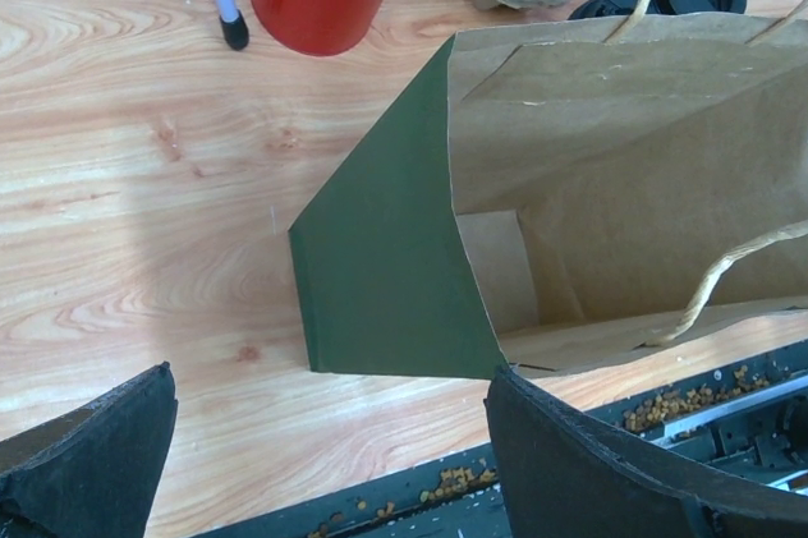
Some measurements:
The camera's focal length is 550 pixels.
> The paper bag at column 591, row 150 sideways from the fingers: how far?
15.7 centimeters right to line up with the paper bag at column 591, row 150.
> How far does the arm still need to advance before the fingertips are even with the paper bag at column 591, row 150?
Around 20.9 centimeters forward.
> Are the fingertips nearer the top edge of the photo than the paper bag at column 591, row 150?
No.
